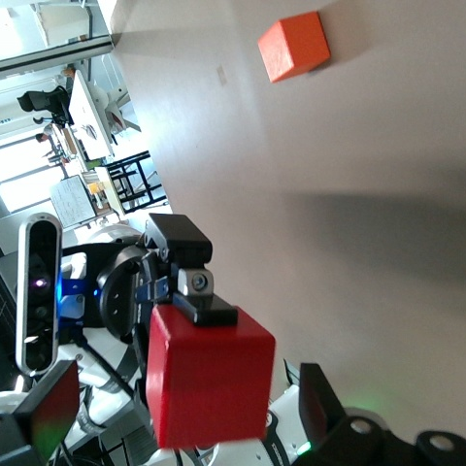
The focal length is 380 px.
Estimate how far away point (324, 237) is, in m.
0.53
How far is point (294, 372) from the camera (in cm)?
85.6
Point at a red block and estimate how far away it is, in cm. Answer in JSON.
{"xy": [208, 373], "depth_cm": 18.0}
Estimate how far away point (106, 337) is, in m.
0.36
